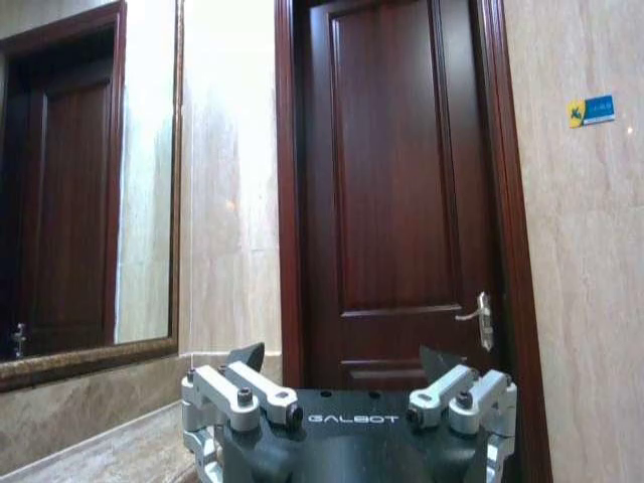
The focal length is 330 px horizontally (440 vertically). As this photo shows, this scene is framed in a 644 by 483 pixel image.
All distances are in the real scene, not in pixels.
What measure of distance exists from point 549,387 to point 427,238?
516mm

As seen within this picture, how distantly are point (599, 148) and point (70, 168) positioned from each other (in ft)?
7.512

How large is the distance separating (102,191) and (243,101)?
0.832 meters

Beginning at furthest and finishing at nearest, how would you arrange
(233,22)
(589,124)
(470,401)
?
1. (233,22)
2. (589,124)
3. (470,401)

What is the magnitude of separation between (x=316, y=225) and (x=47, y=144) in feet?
5.113

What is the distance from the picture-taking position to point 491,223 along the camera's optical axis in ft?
3.799

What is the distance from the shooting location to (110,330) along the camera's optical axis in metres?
1.367

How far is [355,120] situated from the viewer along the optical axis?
1346 mm

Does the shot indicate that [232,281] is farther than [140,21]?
No

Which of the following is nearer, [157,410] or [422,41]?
[157,410]

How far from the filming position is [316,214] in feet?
4.371

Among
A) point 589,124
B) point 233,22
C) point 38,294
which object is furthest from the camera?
point 38,294

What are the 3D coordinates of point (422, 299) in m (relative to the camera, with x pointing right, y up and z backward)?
(0.349, -0.152, -1.200)

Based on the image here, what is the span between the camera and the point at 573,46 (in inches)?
42.94

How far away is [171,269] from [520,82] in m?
1.335

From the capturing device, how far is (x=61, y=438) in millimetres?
775

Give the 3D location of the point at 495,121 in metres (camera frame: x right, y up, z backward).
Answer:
(0.577, 0.316, -1.114)

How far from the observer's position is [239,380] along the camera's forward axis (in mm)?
154

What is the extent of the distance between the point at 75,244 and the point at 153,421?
103.6 cm

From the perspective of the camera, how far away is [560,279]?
1.011m

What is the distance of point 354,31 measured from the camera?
1396mm

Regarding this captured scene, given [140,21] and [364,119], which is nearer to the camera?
[364,119]

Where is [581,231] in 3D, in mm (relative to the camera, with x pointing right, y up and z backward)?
(793, 28, -1012)
